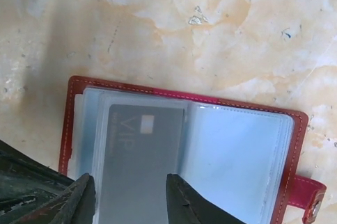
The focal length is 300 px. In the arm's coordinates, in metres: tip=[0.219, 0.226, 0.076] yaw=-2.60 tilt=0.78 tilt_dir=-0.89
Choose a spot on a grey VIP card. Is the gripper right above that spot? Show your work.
Grey VIP card: pixel (136, 163)
Where the gripper would land: (140, 165)
Offset right in the image: about -0.003 m
Offset up in the image: about 0.002 m
Image right, in the arm's axes = (cos(yaw), sin(yaw)) = (cos(-2.60), sin(-2.60)) = (-0.857, -0.516)
Image up, in the arm's axes = (-sin(yaw), cos(yaw)) = (0.516, -0.857)
Move = offset right * image right + offset up * image up = -0.003 * (-0.857, -0.516) + 0.002 * (0.516, -0.857) = (0.004, 0.000) m
New position = tip + move = (0.219, 0.226) + (0.004, 0.000) = (0.223, 0.226) m
Length of the move = sqrt(0.004^2 + 0.000^2) = 0.004 m
Lined up (within 0.02 m)? 0.004 < 0.02, so yes
